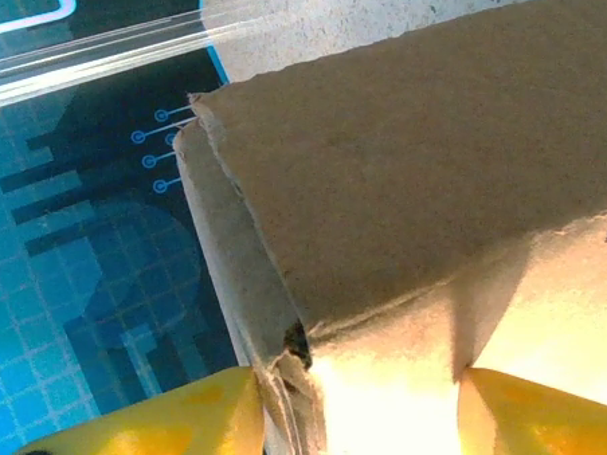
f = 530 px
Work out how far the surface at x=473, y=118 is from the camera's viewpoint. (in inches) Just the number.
3.5

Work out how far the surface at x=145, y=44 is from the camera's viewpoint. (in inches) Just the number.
27.9

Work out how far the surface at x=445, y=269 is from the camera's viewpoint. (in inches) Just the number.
2.8

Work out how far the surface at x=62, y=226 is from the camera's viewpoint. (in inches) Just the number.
26.7

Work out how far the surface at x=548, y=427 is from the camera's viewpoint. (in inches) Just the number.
2.7

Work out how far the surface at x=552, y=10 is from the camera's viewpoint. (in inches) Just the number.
4.4

